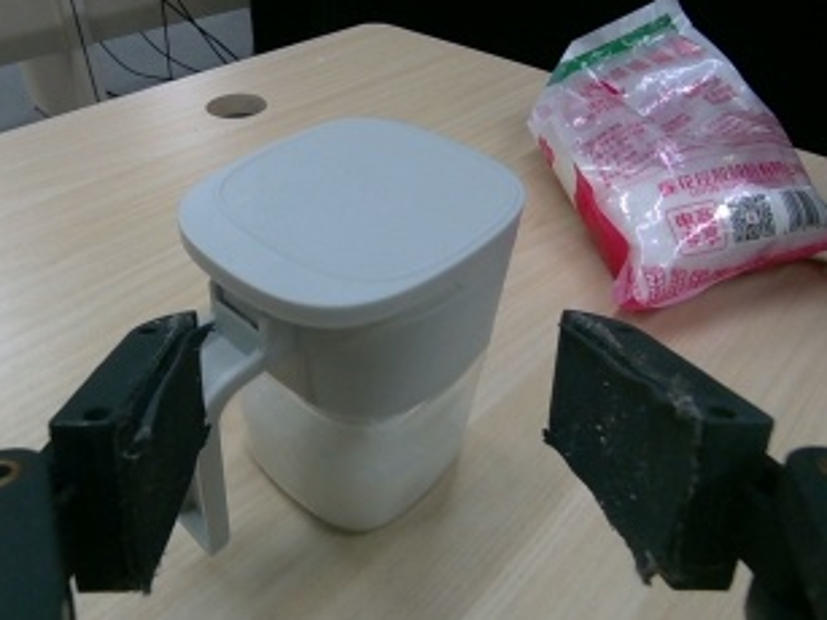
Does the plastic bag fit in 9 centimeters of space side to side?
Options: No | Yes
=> No
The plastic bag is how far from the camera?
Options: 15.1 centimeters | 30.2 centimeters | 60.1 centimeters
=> 30.2 centimeters
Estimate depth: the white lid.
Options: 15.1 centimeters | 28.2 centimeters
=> 15.1 centimeters
